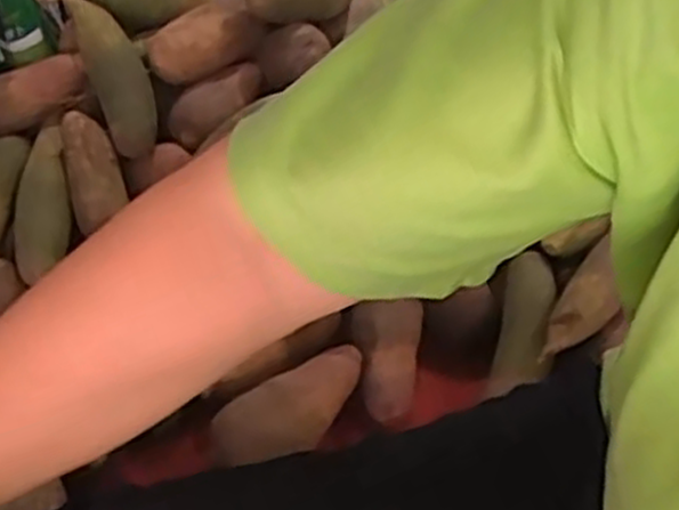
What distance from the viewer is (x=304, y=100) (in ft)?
1.038

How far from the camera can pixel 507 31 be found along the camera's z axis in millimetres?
263

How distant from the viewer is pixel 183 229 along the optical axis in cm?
32.3

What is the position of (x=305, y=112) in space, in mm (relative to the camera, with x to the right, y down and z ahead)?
(-12, -50, 314)

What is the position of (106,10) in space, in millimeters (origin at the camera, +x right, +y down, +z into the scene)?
(-261, -274, 982)

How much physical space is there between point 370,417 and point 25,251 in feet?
1.215

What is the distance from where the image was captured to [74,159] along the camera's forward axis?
891 mm

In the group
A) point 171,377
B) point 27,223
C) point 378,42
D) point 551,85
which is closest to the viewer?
point 551,85

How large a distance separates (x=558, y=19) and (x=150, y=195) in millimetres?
160

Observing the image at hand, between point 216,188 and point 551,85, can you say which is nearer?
point 551,85

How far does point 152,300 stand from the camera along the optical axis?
32.2 centimetres

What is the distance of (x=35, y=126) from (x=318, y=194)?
0.749 meters

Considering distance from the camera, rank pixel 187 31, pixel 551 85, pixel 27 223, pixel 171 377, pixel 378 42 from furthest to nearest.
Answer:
pixel 187 31
pixel 27 223
pixel 171 377
pixel 378 42
pixel 551 85

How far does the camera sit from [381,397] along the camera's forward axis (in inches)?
32.60

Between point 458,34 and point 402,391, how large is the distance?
59.1 centimetres

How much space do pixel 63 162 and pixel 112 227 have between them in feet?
2.078

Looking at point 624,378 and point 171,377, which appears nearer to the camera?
point 624,378

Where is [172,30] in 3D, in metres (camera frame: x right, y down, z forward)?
(-0.179, -0.242, 0.948)

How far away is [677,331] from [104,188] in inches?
27.57

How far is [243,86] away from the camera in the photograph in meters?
0.988

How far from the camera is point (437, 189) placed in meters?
0.289

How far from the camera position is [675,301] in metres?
0.272

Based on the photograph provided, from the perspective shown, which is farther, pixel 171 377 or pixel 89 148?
pixel 89 148
